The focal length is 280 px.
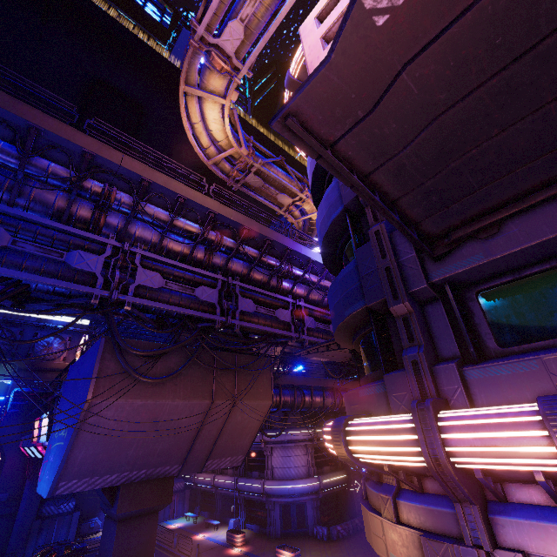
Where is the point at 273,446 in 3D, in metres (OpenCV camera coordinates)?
(-0.52, 18.08, 30.06)

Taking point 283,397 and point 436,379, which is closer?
point 436,379

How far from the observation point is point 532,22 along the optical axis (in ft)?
8.86

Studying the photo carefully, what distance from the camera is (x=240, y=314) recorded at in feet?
48.3

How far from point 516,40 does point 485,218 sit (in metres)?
2.80

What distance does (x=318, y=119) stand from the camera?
3391 mm

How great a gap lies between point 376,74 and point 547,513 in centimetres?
595

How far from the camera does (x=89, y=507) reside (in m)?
33.8

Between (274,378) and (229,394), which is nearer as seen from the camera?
(229,394)

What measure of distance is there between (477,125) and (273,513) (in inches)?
1402

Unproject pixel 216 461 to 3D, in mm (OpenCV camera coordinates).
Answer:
(-3732, 10988, 16703)

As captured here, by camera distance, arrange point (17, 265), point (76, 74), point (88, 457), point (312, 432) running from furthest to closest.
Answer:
1. point (76, 74)
2. point (312, 432)
3. point (88, 457)
4. point (17, 265)

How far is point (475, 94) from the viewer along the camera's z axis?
10.8ft

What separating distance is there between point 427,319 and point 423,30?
15.9 ft

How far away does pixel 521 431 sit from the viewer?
3461 mm

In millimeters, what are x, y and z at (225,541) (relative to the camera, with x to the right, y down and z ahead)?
(-5134, 25671, 27156)

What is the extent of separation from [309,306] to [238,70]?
1333 centimetres

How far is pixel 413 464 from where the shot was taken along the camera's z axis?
4.39 m

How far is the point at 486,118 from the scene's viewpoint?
3.56 m

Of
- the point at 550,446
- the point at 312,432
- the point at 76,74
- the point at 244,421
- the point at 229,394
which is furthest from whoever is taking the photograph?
the point at 76,74

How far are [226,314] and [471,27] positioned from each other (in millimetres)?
12938

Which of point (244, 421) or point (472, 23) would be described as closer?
point (472, 23)

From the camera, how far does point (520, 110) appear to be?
348 cm
